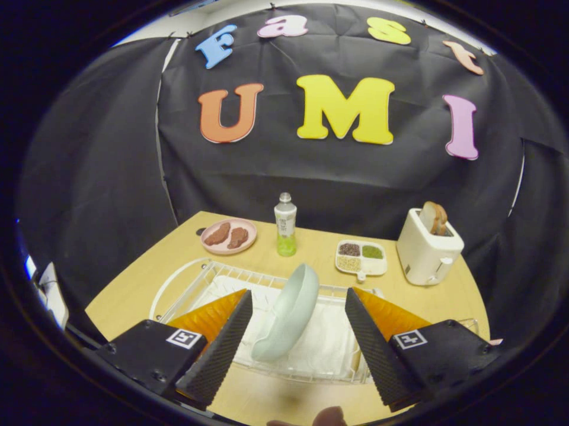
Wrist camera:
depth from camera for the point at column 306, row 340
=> 30 centimetres.
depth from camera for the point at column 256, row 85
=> 58 centimetres.
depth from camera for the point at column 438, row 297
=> 35 centimetres.
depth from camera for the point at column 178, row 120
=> 73 centimetres.
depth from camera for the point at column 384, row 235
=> 74 centimetres.
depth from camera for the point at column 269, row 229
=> 74 centimetres.
